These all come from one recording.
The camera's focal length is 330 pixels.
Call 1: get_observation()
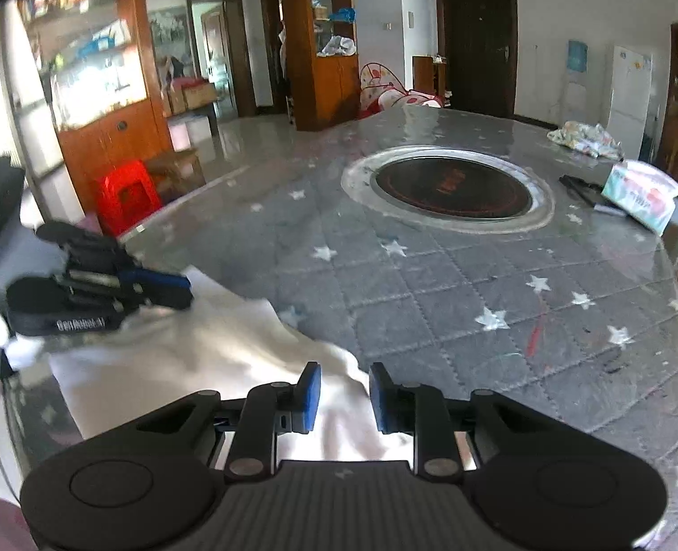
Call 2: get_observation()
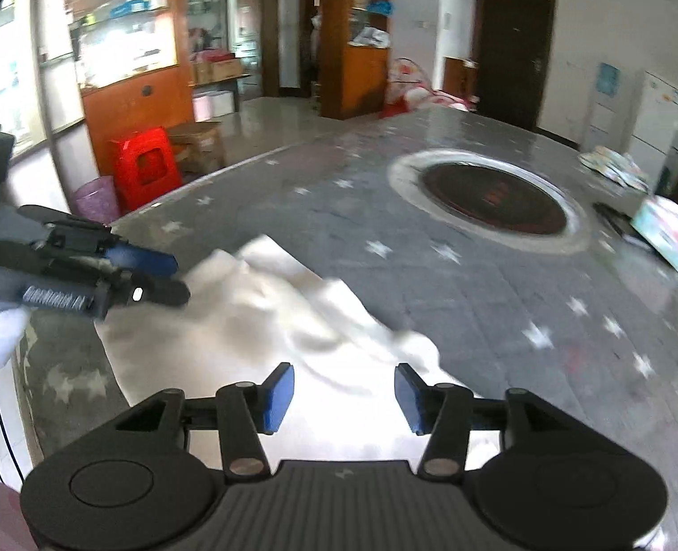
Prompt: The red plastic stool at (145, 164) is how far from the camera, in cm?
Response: Looks like 149.5 centimetres.

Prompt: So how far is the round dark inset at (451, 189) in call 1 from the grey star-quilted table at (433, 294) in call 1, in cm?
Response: ~22.7 centimetres

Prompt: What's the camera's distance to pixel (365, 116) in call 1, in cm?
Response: 322.3 centimetres from the camera.

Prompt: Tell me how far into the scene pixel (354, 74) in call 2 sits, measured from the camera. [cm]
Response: Close to 298.1 centimetres.

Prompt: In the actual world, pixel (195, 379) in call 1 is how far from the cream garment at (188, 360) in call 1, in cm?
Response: The distance is about 1.6 centimetres.

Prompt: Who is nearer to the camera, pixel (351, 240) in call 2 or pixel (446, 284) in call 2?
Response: Pixel (446, 284) in call 2, I think.

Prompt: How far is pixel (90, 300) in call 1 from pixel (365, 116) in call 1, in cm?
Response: That's roughly 352.9 centimetres.

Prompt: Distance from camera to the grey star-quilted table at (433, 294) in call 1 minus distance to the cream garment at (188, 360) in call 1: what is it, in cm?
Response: Looks like 8.0 centimetres.

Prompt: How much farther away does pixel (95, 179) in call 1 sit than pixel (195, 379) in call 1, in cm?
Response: Close to 124.7 centimetres.

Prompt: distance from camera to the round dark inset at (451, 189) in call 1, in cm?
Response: I'd estimate 42.8 centimetres.

